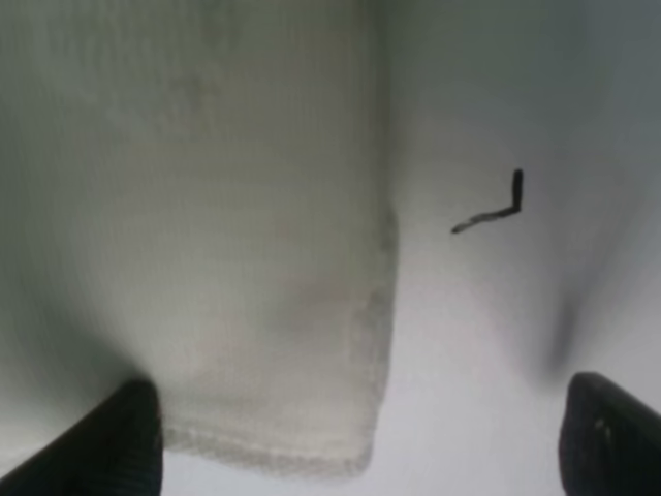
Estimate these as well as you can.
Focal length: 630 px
### In this photo, does the table located at column 485, row 341 lie less than 30 cm from the point the shot was taken from?
yes

### Say the depth of the white towel located at column 207, row 237. Measure in cm.
11 cm

### Quick one: depth of pixel column 495, row 350 in cm?
12 cm

### For this image, determine the depth of pixel column 516, row 264. Measure in cm.
11 cm

### Please report the distance between the lens and pixel column 540, row 120. Measure in cm.
10 cm

### distance from camera to pixel column 421, row 161 in cm?
10 cm

